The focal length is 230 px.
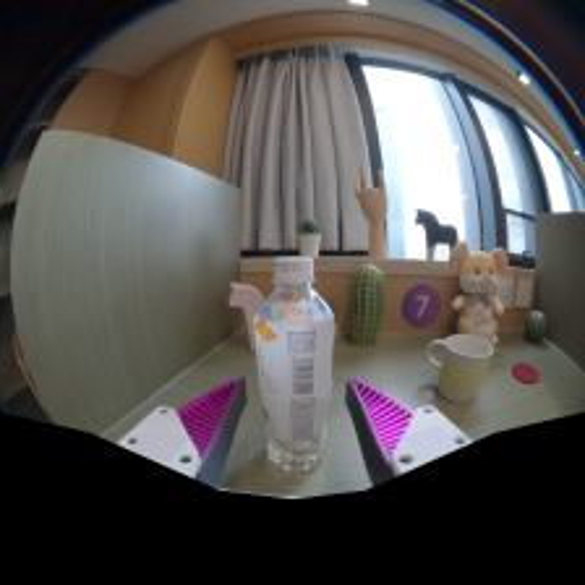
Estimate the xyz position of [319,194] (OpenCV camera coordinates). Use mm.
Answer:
(102, -370, 815)

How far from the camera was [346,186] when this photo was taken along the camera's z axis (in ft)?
2.669

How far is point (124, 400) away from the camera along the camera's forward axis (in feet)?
0.775

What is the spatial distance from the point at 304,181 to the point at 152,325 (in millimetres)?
726

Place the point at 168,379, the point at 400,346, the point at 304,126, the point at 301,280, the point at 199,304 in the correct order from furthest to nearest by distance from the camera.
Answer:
the point at 304,126 > the point at 400,346 > the point at 199,304 > the point at 168,379 > the point at 301,280

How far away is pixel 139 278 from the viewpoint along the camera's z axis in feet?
0.943

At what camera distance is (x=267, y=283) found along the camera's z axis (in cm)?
62.9

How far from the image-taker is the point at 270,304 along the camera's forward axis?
17.1 centimetres

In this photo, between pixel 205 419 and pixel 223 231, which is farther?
pixel 223 231

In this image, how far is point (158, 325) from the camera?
1.084 feet

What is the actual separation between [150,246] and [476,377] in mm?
538

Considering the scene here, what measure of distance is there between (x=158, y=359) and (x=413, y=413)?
37.8 centimetres

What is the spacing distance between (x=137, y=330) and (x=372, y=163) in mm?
1123

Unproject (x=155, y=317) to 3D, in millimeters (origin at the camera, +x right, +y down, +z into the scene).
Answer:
(-226, 42, 325)

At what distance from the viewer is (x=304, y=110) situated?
757 millimetres

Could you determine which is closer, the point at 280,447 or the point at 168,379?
the point at 280,447

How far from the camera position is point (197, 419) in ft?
0.302

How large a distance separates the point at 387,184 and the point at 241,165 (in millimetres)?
741

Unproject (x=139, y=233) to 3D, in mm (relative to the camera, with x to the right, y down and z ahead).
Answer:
(-230, -87, 277)

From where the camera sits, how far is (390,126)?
37.56 inches

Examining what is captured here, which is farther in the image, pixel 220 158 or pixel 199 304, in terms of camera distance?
pixel 220 158

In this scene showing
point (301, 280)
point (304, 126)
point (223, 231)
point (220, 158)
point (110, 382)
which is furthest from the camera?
point (220, 158)

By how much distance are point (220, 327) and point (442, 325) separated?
23.36 inches
